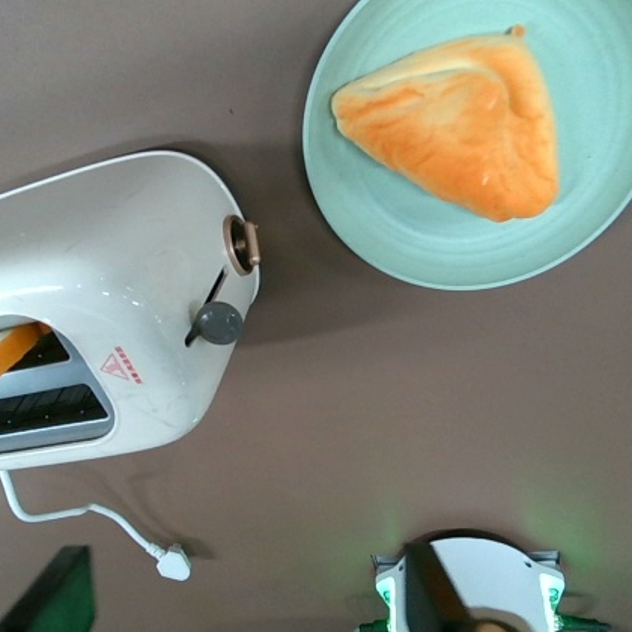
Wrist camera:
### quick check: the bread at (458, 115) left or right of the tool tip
Right.

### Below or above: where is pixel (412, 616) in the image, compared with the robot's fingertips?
In the image, pixel (412, 616) is below the robot's fingertips.

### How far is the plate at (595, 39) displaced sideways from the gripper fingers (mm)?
Looks like 173 millimetres right.

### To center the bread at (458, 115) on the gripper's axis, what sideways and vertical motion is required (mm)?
Go 98 millimetres right and 155 millimetres up.

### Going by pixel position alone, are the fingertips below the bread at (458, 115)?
Yes.

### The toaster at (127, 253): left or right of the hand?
The answer is left.

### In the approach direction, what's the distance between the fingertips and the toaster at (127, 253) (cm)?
13.6 centimetres in the pointing direction.

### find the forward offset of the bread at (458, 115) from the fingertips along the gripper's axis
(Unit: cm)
Roughly 17.1 centimetres ahead of the tips.

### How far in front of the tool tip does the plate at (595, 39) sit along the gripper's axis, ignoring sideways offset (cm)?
18.1 centimetres more.

